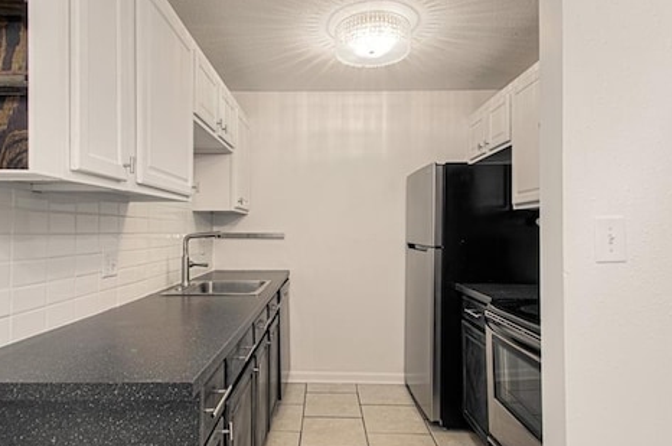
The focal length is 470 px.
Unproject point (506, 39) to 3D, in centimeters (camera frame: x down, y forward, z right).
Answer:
(-110, 286, 102)

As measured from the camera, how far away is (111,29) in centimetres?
141

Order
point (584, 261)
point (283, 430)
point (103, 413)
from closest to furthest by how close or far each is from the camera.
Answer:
point (103, 413) → point (584, 261) → point (283, 430)

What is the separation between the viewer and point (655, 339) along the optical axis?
1388 mm

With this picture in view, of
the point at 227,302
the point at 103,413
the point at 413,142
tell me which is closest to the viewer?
the point at 103,413

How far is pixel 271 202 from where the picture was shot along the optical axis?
12.9 feet

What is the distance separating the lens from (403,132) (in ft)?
12.8

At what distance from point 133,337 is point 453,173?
6.98 ft

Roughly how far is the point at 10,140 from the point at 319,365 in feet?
10.3

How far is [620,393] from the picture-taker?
1.39 metres

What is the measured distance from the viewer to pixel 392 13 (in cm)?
246

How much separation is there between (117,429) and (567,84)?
1.51 meters

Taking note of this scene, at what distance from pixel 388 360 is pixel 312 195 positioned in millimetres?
1488

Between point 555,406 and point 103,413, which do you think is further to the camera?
point 555,406

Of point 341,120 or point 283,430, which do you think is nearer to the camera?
point 283,430

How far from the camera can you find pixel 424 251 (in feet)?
10.5

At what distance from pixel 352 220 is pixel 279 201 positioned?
0.63 m

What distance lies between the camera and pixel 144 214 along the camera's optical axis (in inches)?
98.3

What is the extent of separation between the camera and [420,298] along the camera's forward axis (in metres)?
3.30

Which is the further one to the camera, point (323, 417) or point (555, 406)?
point (323, 417)

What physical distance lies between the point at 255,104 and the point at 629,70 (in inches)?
118

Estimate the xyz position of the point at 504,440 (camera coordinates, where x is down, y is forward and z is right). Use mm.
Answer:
(963, 2092, 742)

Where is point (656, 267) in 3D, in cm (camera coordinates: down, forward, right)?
(13, 139, 93)
